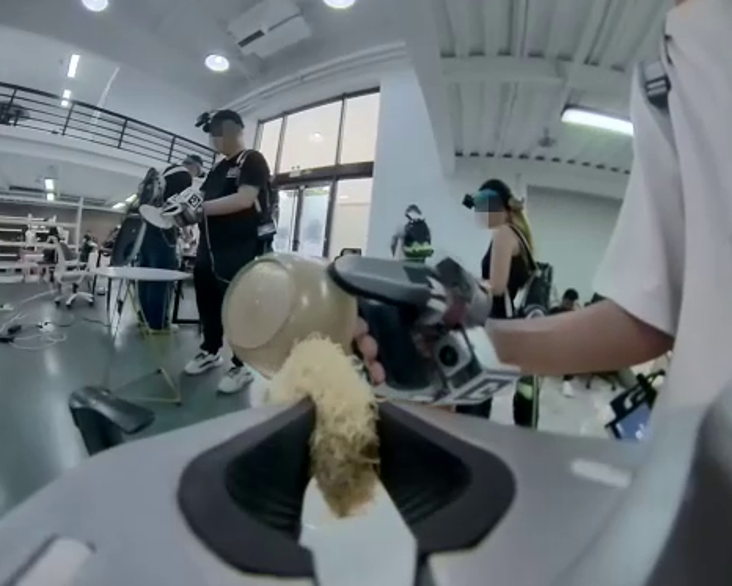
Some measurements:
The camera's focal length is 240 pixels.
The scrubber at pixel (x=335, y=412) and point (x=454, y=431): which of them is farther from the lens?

the scrubber at pixel (x=335, y=412)

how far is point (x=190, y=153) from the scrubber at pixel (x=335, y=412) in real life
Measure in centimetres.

approximately 762 cm

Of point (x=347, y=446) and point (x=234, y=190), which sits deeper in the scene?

point (x=234, y=190)

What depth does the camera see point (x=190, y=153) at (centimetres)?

approximately 476 cm

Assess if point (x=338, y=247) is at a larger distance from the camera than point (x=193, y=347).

yep

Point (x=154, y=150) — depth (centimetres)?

approximately 389 cm

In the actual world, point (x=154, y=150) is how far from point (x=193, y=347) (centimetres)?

approximately 585 cm

